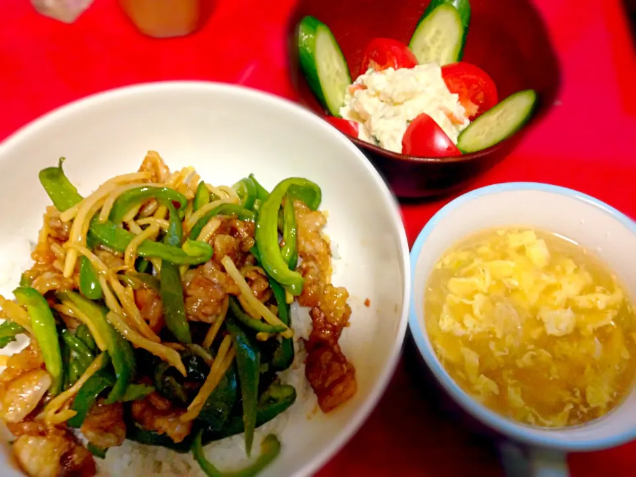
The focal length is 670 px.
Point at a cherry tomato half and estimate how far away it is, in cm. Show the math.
Pixel: (387, 55)
Opposite edges: (362, 57), (413, 54)
Size in pixels = √((413 - 362)² + (57 - 54)²) = 51 px
Real size ≈ 2.8 cm
Depth = focal length × real size / size in pixels = 670 × 2.8 / 51 = 36.8 cm
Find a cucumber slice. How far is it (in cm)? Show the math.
Pixel: (323, 64)
Opposite edges: (307, 16), (339, 116)
Size in pixels = √((339 - 307)² + (116 - 16)²) = 105 px
Real size ≈ 5.4 cm
Depth = focal length × real size / size in pixels = 670 × 5.4 / 105 = 34.5 cm
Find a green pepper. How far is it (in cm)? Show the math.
Pixel: (116, 233)
Opposite edges: (40, 180), (204, 262)
Size in pixels = √((204 - 40)² + (262 - 180)²) = 183 px
Real size ≈ 8.1 cm
Depth = focal length × real size / size in pixels = 670 × 8.1 / 183 = 29.7 cm
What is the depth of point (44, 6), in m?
0.410
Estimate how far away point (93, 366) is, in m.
0.276
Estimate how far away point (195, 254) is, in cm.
29.0
